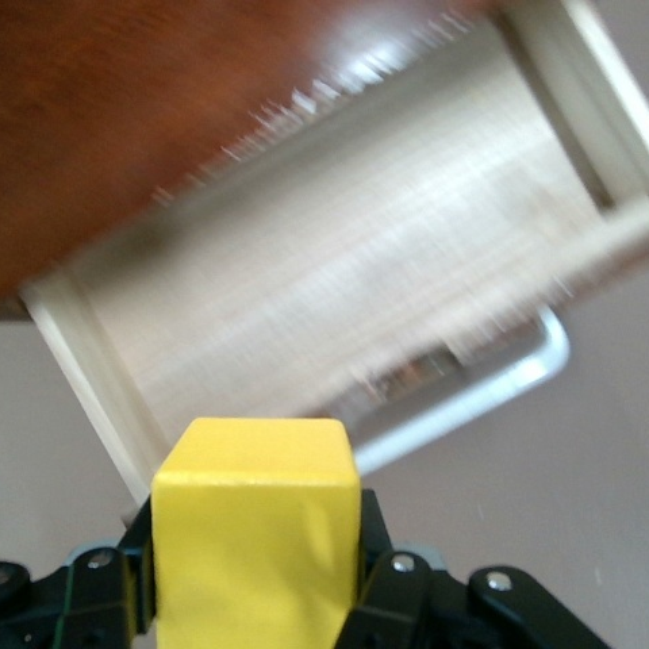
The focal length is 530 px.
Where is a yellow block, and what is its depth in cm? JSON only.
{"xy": [254, 510], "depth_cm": 12.9}
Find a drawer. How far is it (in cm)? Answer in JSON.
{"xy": [396, 222], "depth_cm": 31.4}
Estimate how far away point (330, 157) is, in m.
0.318
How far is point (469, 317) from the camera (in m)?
0.261
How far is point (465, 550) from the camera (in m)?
0.425
